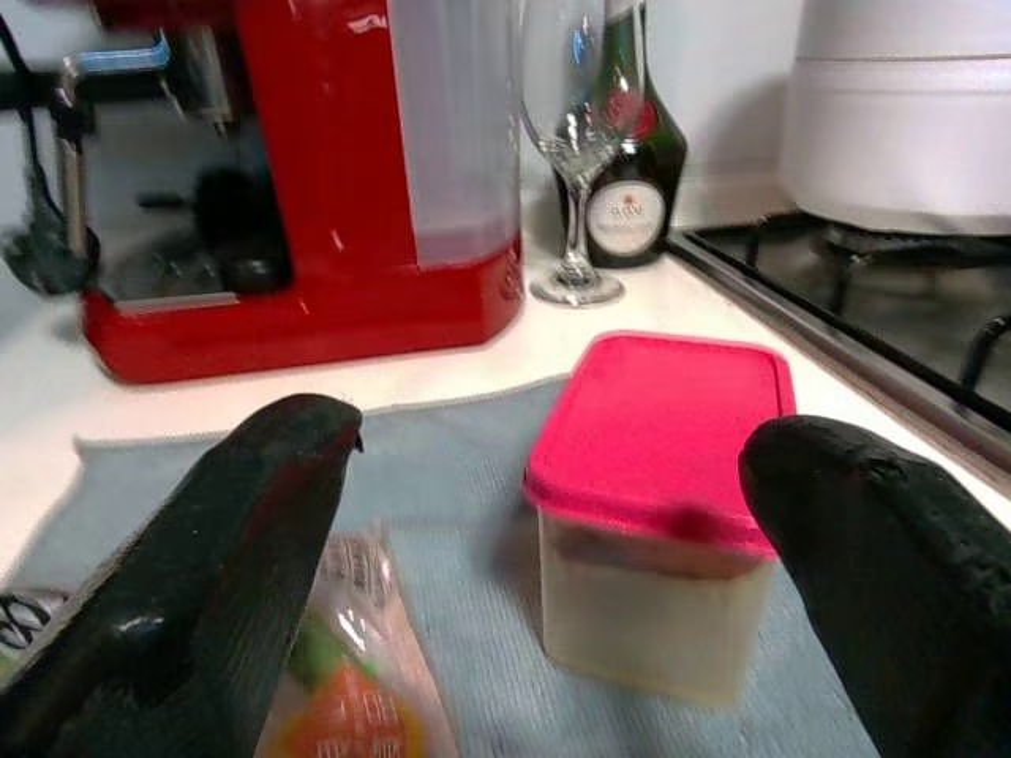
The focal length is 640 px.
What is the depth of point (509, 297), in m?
0.399
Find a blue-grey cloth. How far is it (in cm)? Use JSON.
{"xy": [436, 474], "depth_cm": 25.8}
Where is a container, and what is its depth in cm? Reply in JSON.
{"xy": [657, 556], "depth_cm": 14.4}
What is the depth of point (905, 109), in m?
0.363
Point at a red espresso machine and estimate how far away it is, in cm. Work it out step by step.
Location: (381, 101)
Endpoints: (61, 193), (517, 180)
Apparent size = √((517 - 61)² + (193 - 180)²) = 456 px
True size ≈ 24.2 cm
Distance from the camera = focal length × true size / apparent size = 640 × 24.2 / 456 = 34.0 cm
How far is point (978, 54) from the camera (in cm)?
33.8
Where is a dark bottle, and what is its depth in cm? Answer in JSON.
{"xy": [629, 209], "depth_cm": 46.8}
